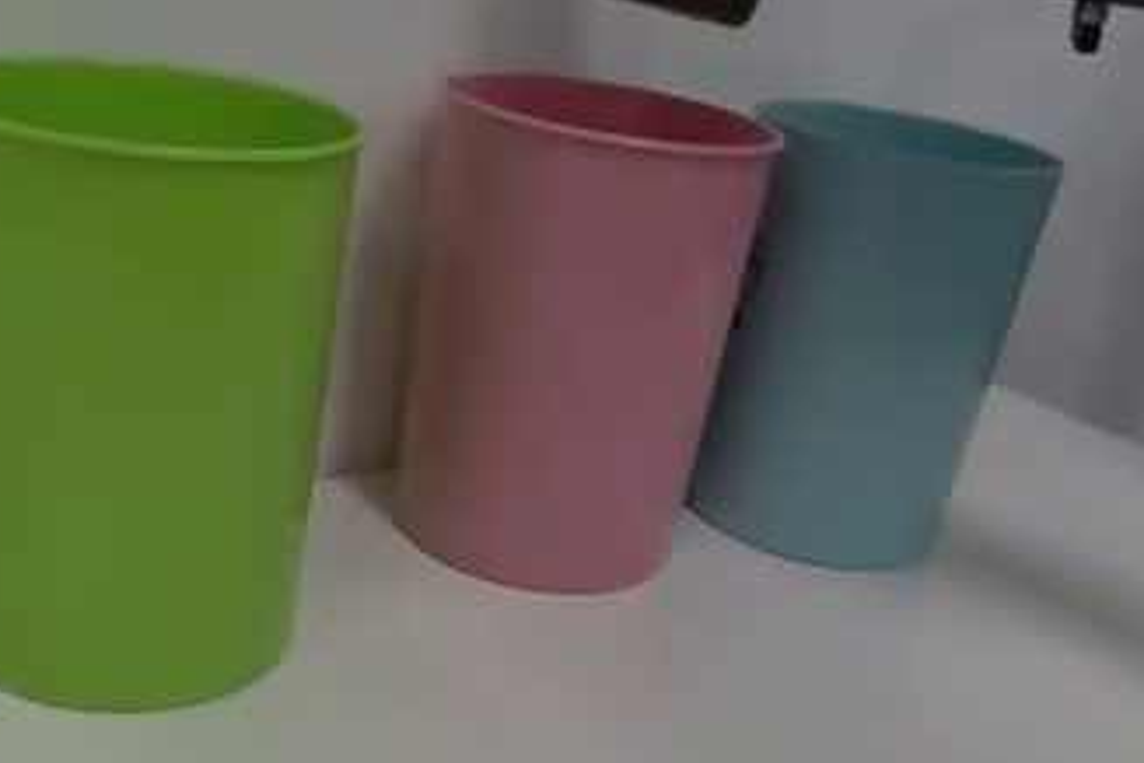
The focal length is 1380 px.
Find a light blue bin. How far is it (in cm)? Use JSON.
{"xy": [883, 292], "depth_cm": 62.0}
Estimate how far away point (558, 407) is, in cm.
58.5
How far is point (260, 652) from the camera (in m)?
0.531
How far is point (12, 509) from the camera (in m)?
0.478
